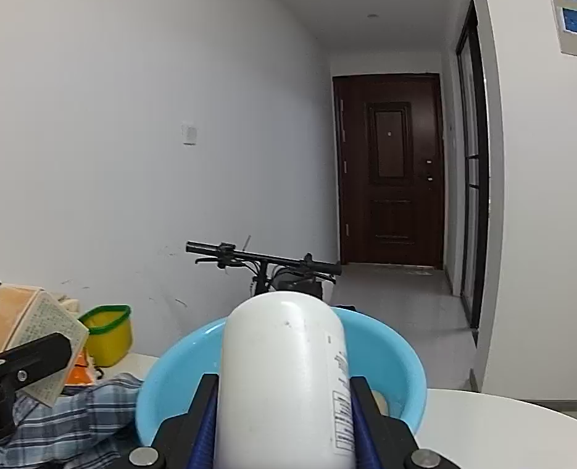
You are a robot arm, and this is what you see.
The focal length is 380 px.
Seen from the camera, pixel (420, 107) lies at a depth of 13 feet.
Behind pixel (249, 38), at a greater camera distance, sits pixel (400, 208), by 7 feet.
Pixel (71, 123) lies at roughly 3 feet from the camera.
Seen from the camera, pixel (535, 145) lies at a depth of 4 feet.
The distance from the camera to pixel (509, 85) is 4 feet.
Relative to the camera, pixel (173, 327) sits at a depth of 5 feet.
